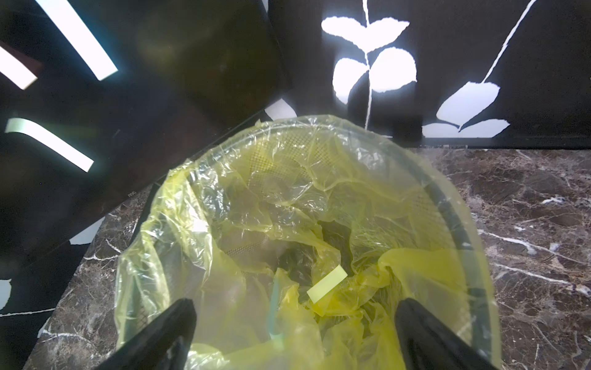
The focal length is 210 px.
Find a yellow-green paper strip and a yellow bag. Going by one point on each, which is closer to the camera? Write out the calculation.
Yellow-green paper strip: at (323, 287), depth ≈ 32.4 cm
Yellow bag: at (306, 197), depth ≈ 27.3 cm
Comparison: 27.3 < 32.4
Answer: yellow bag
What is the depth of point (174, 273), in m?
0.176
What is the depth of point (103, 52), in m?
0.196
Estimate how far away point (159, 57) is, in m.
0.216
